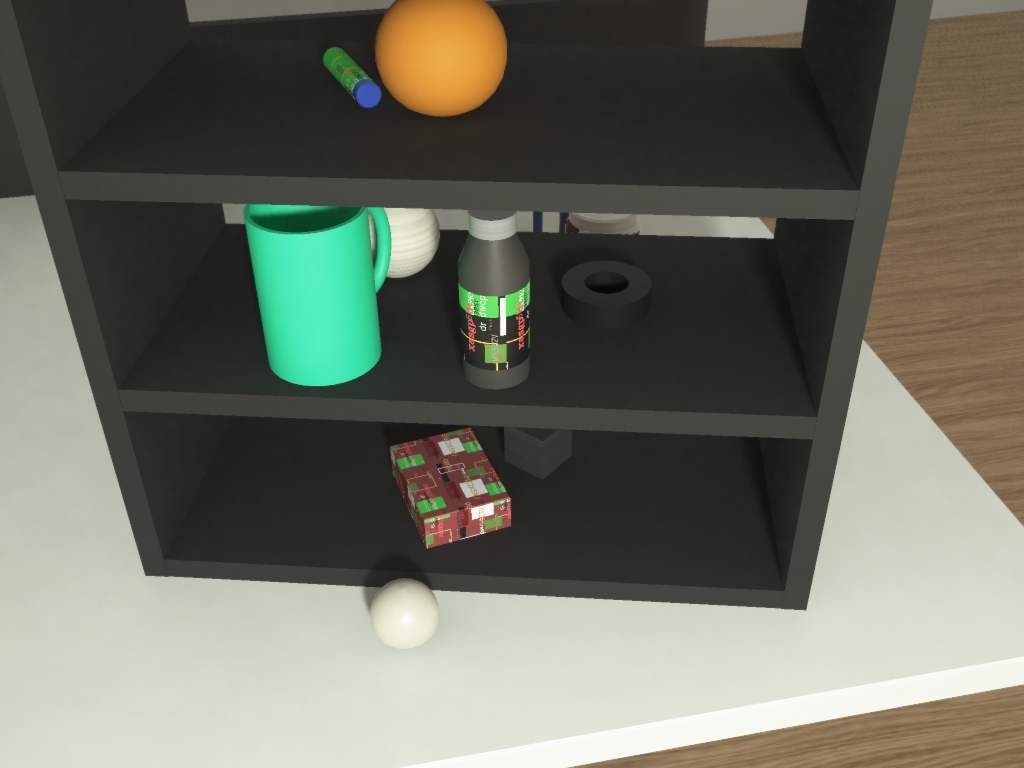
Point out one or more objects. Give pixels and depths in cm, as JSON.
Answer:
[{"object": "bottle", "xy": [494, 301], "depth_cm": 66.8}, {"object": "marker", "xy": [352, 77], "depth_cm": 70.0}]

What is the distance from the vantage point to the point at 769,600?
30.47 inches

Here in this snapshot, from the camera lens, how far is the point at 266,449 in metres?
0.905

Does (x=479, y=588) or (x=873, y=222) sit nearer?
(x=873, y=222)

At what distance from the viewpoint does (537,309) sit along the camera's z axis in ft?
2.584

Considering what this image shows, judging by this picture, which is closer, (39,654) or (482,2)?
(482,2)

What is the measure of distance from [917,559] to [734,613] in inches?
6.12

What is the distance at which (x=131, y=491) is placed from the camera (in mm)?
763

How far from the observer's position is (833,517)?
33.66 inches

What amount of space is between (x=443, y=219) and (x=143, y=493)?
616 millimetres

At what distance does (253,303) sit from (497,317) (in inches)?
8.68

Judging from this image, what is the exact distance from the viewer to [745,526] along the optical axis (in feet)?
2.697

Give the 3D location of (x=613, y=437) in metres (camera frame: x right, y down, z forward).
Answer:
(0.085, 0.045, 0.913)

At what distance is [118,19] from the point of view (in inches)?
27.27

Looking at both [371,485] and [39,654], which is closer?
[39,654]

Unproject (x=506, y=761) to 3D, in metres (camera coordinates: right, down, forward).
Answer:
(-0.003, 0.240, 0.688)

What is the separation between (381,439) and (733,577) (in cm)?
31.5

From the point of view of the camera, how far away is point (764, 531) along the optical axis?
0.817 metres
